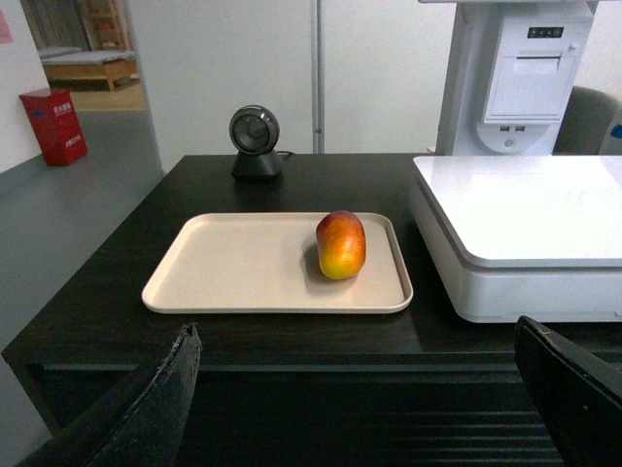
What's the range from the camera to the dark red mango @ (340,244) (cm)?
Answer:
About 44.5 centimeters
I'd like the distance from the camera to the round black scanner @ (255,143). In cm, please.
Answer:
About 72.2 centimeters
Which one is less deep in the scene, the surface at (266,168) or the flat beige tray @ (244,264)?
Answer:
The flat beige tray @ (244,264)
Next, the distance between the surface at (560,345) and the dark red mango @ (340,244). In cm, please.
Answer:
About 36.3 centimeters
